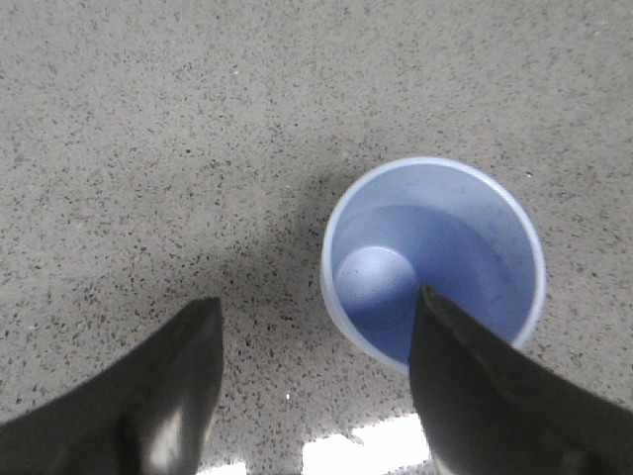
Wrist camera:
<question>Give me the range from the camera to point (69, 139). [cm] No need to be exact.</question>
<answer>28 centimetres</answer>
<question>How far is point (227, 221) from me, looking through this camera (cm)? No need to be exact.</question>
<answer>28 centimetres</answer>
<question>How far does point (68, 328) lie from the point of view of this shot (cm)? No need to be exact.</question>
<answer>26 centimetres</answer>
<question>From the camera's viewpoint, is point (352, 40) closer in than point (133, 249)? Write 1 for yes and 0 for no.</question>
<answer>0</answer>
